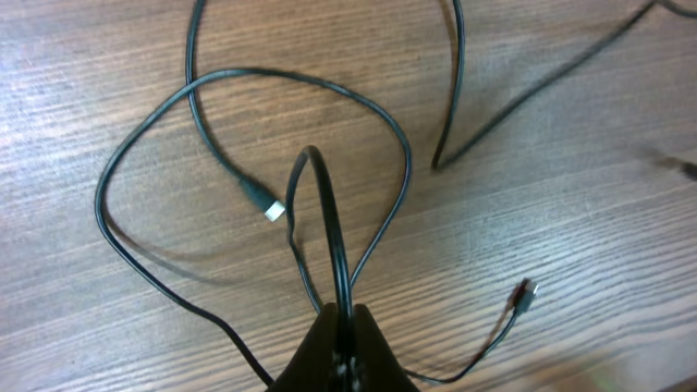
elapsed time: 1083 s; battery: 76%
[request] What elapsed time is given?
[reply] The elapsed time given is 1083 s.
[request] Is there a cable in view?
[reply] Yes, there is a cable in view.
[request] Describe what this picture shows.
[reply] Thin black cables with small metal-tipped connectors lie loosely curled on a brown, streaky-grained surface, with a dark gripper at the bottom edge.
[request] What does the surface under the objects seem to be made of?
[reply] Wood, or something wood-look
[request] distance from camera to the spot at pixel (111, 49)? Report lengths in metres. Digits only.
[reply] 0.162
